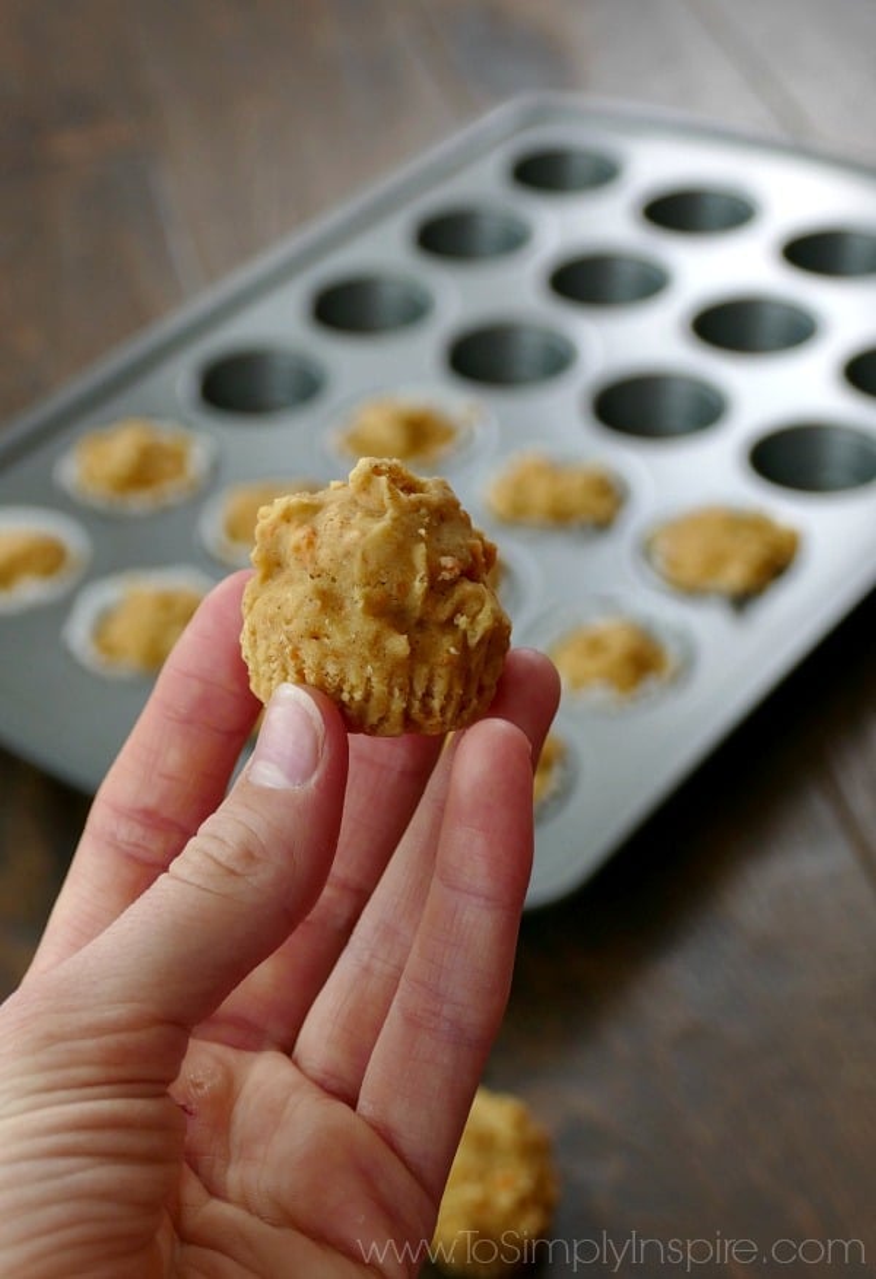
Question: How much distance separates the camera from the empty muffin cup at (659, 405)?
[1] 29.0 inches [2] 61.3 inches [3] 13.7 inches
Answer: 1

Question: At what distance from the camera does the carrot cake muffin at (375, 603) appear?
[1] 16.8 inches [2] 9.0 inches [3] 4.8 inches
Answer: 1

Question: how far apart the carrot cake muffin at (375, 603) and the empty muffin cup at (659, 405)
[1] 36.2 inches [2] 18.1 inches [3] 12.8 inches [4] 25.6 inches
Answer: 3

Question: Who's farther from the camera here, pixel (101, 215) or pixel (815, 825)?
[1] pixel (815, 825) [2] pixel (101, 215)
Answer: 2

